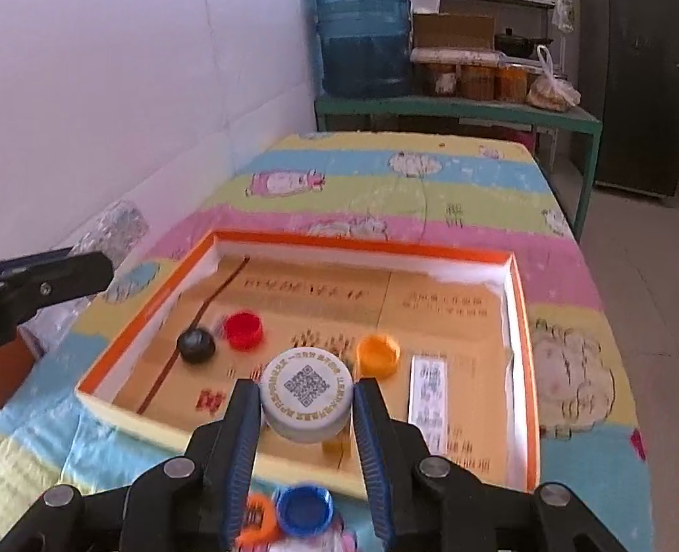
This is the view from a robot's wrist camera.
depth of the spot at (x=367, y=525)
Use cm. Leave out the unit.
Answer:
19.0
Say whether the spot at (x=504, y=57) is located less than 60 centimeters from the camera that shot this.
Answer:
No
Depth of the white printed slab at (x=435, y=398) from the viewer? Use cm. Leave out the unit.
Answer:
24.6
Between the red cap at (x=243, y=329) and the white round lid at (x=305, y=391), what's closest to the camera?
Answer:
white round lid
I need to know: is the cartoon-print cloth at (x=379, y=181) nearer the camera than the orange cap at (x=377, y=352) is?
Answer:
No
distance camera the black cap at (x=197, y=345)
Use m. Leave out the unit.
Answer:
0.292
